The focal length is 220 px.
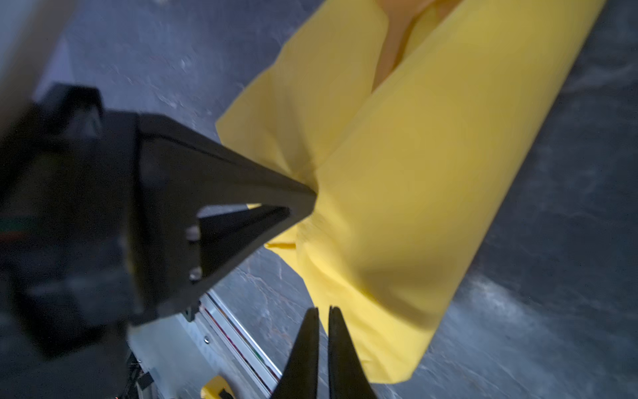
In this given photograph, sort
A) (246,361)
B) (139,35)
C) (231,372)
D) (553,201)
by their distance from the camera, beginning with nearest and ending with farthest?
(553,201)
(139,35)
(246,361)
(231,372)

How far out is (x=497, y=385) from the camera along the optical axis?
0.10 meters

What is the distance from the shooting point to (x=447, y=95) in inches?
3.03

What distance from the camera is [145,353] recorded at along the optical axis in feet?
1.74

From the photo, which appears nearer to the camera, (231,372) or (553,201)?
(553,201)

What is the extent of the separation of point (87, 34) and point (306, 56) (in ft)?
1.13

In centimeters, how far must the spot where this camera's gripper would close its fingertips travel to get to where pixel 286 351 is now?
12.5

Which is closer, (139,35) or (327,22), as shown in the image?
(327,22)

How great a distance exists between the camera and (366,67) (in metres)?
0.10

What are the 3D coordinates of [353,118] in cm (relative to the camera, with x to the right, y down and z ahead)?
(1.4, -3.1, 10.2)

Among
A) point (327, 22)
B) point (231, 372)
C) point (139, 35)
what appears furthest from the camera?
point (231, 372)

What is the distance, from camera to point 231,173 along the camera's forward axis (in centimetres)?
8.7

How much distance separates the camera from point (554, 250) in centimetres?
7.8

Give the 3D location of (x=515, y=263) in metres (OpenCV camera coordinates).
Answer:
(0.073, 0.025, 0.085)

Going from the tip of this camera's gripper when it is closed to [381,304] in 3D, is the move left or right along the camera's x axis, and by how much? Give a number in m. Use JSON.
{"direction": "right", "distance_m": 0.029}

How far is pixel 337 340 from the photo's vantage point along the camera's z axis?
7.0 centimetres

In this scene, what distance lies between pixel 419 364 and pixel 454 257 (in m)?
0.07

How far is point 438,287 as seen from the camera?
0.311 feet

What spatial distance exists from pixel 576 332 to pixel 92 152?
0.540 feet

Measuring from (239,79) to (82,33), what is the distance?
30.6 centimetres

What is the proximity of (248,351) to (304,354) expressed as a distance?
0.21 m

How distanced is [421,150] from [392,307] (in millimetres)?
67

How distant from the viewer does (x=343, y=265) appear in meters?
0.12

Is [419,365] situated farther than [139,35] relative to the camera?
No

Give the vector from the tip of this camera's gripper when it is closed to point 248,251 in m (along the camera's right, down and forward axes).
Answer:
(-0.036, -0.023, 0.017)

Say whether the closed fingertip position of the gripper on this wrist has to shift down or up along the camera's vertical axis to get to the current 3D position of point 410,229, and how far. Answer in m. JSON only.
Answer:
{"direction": "up", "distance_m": 0.036}

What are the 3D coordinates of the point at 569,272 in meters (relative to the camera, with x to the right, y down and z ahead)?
(0.085, 0.026, 0.077)
